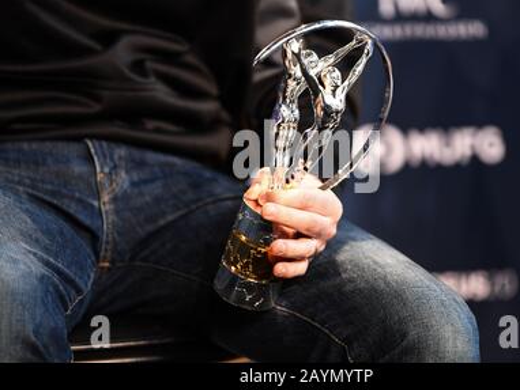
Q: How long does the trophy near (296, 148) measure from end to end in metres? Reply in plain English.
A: Best guess, 0.29 metres.
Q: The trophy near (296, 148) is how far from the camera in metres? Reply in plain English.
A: It's about 1.49 metres away.
